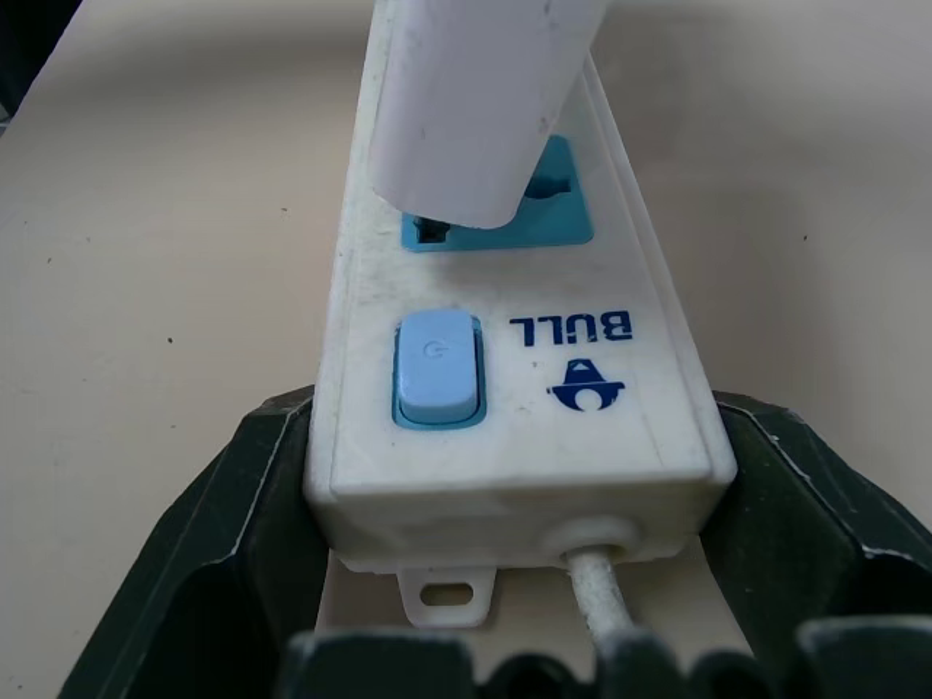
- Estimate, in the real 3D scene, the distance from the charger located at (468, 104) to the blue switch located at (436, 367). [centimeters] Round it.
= 3
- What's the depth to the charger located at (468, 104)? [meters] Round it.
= 0.07
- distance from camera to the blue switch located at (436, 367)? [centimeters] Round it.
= 8
